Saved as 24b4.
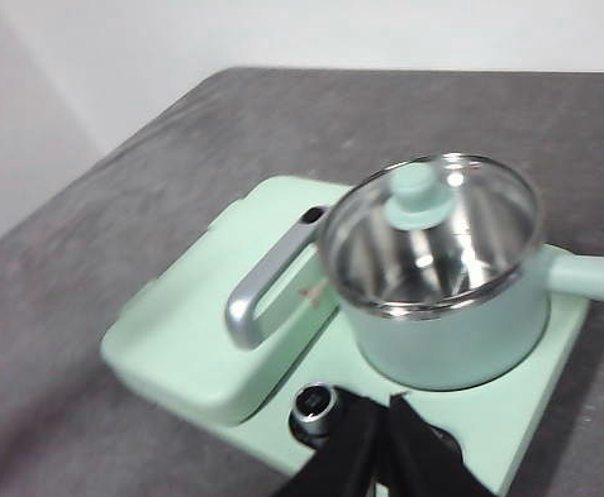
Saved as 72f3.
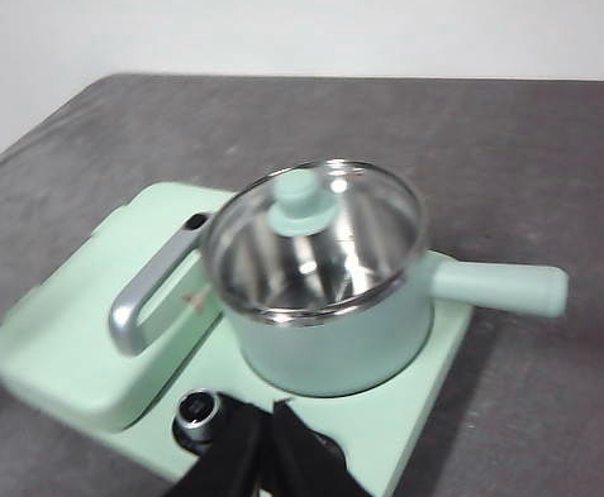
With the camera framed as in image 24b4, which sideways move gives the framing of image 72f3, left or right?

right

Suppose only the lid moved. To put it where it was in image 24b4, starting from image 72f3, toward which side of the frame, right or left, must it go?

right

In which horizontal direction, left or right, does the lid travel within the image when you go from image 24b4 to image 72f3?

left

